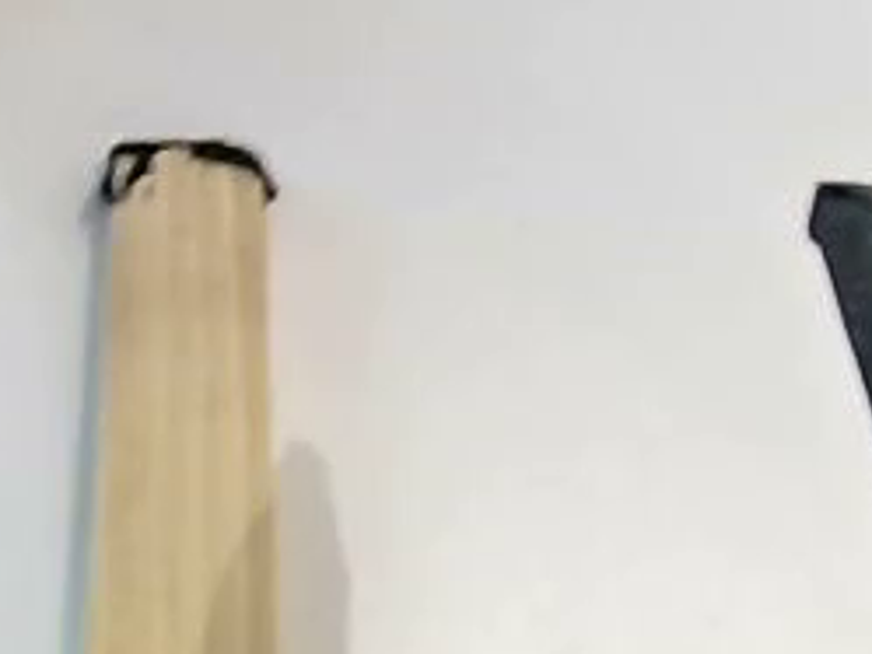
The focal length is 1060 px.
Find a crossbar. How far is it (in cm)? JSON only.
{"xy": [176, 589], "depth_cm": 13.6}
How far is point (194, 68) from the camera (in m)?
0.188
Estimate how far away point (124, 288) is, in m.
0.158
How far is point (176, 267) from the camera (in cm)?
15.8
